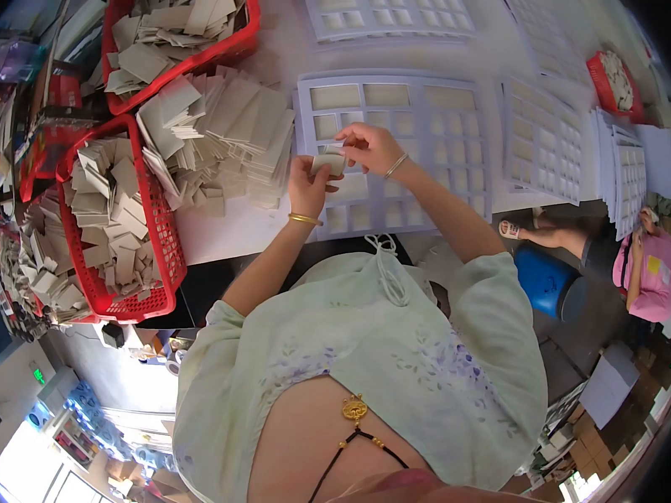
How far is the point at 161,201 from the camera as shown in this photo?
506 mm

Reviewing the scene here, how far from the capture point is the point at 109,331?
96.8 centimetres

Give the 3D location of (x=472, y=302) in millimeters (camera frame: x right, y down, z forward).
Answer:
(181, 66, 301)

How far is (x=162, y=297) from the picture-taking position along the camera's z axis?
526mm

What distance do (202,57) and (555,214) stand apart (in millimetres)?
1875

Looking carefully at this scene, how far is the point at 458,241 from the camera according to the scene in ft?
1.241

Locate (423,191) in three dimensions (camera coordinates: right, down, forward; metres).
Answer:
(0.140, -0.095, 0.387)

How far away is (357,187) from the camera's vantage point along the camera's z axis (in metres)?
0.520

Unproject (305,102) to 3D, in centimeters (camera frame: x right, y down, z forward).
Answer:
(-5.7, -30.8, 46.7)

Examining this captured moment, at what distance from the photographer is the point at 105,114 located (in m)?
0.341

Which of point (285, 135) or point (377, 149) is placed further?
point (285, 135)

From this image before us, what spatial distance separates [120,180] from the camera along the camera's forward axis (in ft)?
1.343

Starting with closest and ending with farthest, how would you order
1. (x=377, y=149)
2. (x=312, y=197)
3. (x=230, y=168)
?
(x=377, y=149), (x=312, y=197), (x=230, y=168)

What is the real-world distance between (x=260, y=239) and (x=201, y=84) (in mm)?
395

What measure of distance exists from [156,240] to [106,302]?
33.9cm

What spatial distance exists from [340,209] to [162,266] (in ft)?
1.309

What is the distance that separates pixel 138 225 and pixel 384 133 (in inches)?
23.15

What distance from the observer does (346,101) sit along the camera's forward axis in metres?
0.468

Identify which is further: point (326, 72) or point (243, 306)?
point (326, 72)

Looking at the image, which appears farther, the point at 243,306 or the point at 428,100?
the point at 428,100

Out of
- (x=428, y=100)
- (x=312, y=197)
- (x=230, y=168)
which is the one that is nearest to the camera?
(x=312, y=197)

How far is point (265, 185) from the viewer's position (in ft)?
1.743

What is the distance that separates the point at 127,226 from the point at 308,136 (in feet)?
1.606
